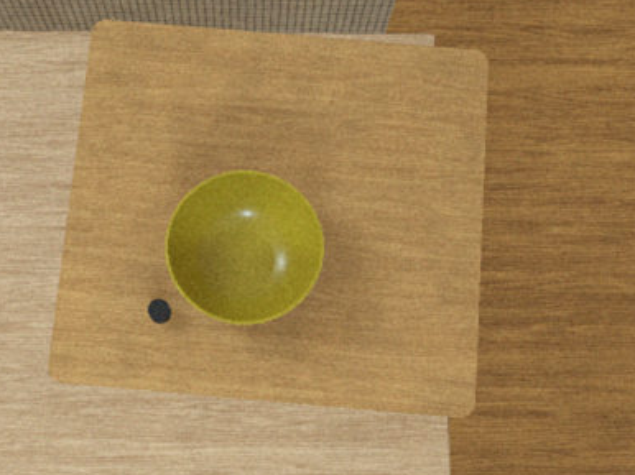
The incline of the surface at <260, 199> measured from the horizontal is 56 degrees.
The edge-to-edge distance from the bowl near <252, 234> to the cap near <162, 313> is 2.8 cm.
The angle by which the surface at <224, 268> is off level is 1 degree.
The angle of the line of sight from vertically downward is 16 degrees.
